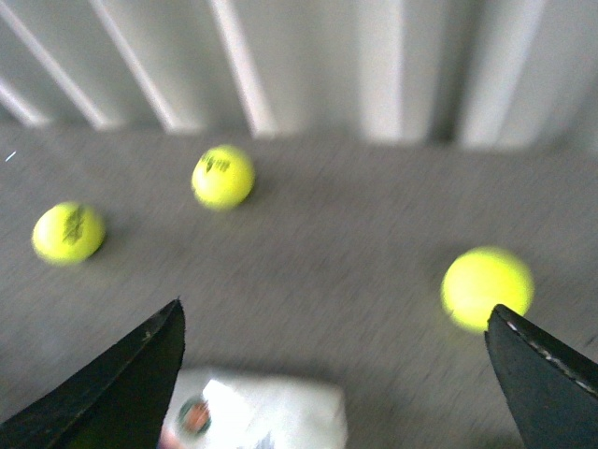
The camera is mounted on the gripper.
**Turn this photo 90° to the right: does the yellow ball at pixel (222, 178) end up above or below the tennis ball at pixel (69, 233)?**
below

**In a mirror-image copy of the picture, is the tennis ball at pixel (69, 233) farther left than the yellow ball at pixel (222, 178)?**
no

